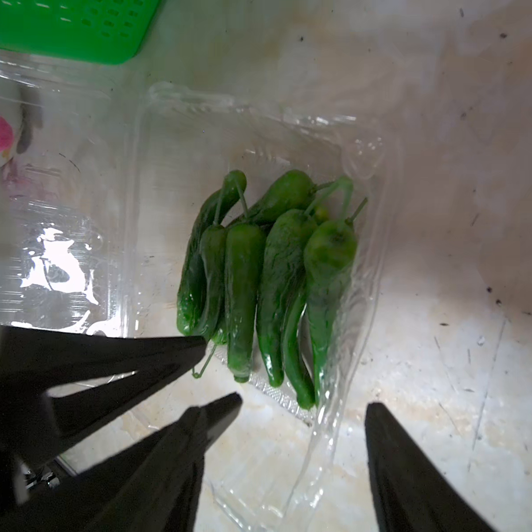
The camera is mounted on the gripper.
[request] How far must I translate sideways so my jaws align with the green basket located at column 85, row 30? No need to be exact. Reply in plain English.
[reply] The lateral offset of the green basket located at column 85, row 30 from the gripper fingertips is 121 mm to the left.
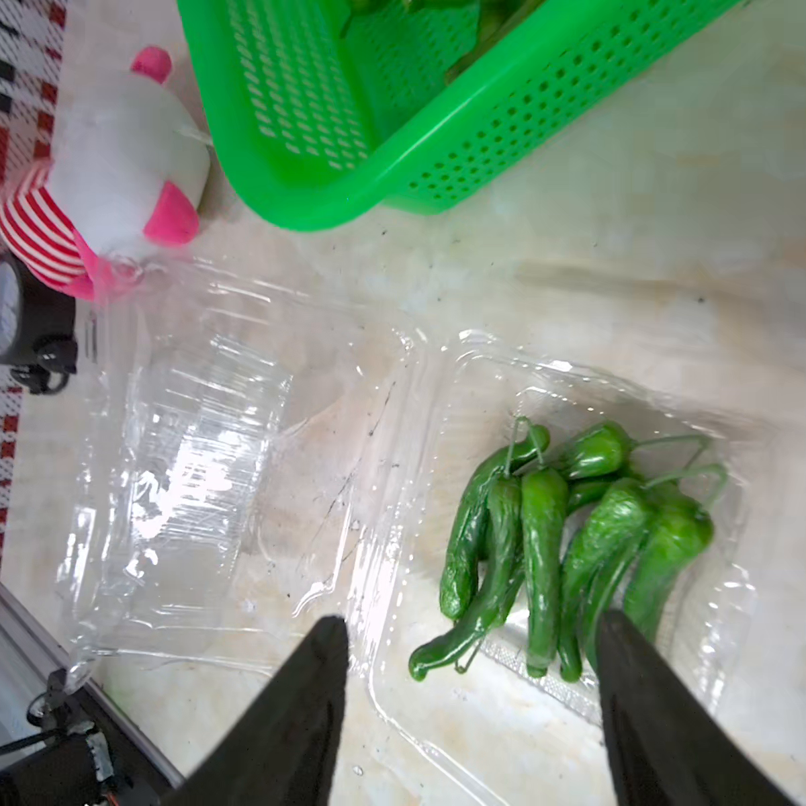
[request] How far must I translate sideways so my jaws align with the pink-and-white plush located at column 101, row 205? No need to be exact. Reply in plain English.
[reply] The lateral offset of the pink-and-white plush located at column 101, row 205 from the gripper fingertips is 252 mm to the left.
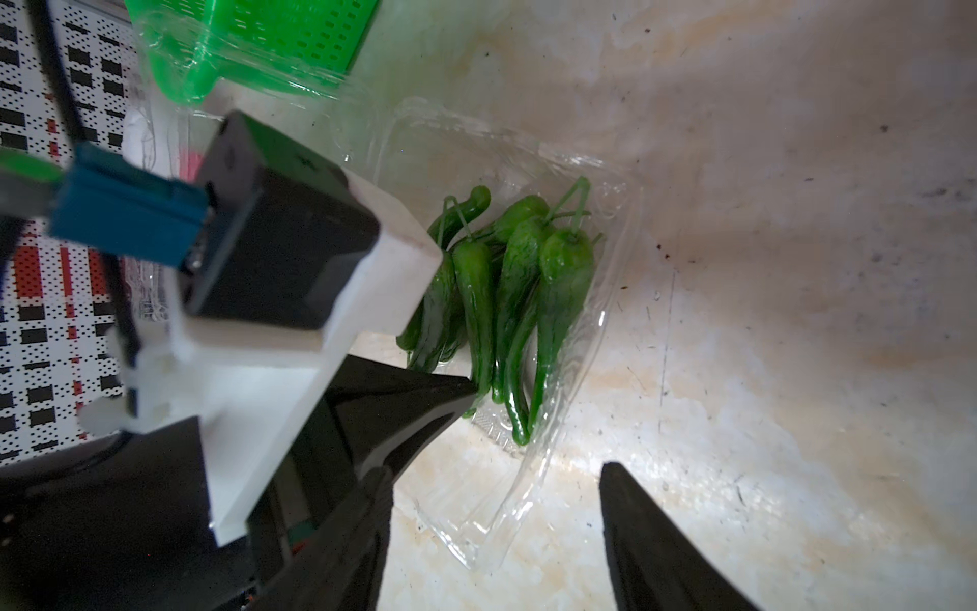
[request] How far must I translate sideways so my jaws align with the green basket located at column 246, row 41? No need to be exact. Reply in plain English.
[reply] The lateral offset of the green basket located at column 246, row 41 from the gripper fingertips is 147 mm to the left.
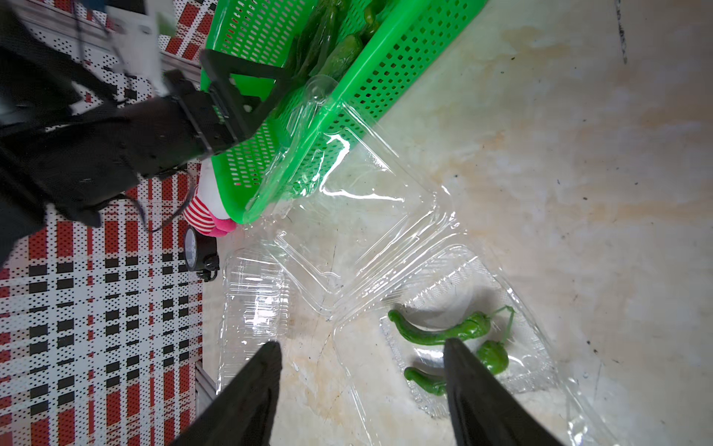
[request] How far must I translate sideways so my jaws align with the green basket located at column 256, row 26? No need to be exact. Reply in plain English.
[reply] The lateral offset of the green basket located at column 256, row 26 from the gripper fingertips is 143 mm to the left.
